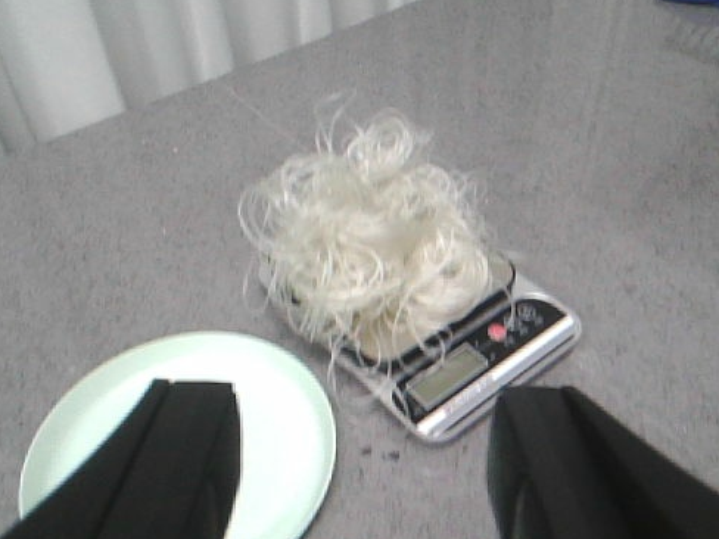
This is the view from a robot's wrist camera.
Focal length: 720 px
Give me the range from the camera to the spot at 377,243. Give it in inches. roughly 17.6 inches
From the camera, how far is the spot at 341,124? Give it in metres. roughly 0.728 metres
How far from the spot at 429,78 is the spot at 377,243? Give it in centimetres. roughly 39.4 centimetres
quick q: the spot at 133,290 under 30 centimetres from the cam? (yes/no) no
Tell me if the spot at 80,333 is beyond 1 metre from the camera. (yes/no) no
